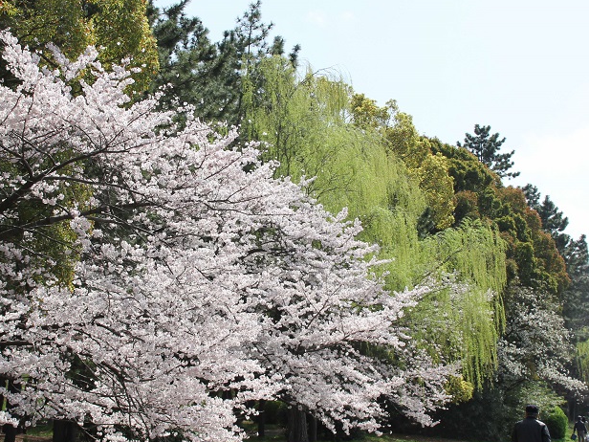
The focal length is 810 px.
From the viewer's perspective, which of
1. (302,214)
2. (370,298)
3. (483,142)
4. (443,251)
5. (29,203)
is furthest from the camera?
(483,142)

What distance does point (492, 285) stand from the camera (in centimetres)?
2876

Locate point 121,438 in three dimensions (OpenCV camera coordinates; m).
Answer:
(-2.89, 3.64, 13.45)

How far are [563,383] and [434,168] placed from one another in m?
14.6

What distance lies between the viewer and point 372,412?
2044 cm

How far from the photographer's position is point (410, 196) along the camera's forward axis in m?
25.6

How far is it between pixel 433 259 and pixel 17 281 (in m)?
16.0

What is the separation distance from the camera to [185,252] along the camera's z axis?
12.2m

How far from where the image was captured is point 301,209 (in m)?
19.7

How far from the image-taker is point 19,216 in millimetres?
11700

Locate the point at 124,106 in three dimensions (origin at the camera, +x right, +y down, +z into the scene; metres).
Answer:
(-3.23, -2.17, 15.25)

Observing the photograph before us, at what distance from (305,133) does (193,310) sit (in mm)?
11190

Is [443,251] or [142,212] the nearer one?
[142,212]

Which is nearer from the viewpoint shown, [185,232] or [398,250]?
[185,232]

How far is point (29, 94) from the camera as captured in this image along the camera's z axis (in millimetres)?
11474

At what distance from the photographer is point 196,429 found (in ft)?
41.8

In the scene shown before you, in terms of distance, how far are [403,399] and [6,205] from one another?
16256 millimetres

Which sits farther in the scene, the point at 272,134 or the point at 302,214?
the point at 272,134

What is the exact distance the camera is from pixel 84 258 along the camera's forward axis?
13.4m

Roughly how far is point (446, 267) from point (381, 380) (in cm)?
690

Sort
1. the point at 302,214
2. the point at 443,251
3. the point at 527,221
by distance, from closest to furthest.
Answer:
1. the point at 302,214
2. the point at 443,251
3. the point at 527,221

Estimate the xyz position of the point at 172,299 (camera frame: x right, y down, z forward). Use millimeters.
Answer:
(-1819, 1176, 11994)

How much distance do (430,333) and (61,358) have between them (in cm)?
1466
